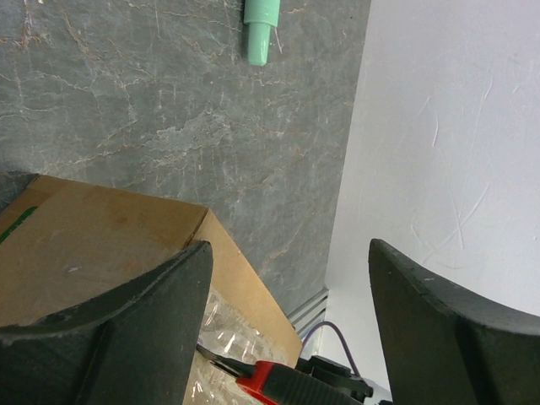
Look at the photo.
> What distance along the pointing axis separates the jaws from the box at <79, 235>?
0.4 in.
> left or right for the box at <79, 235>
Left.
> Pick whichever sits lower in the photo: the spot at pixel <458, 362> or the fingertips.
The spot at pixel <458, 362>.
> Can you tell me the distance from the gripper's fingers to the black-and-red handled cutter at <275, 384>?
2.3 in.
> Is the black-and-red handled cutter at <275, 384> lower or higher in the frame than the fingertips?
Lower.
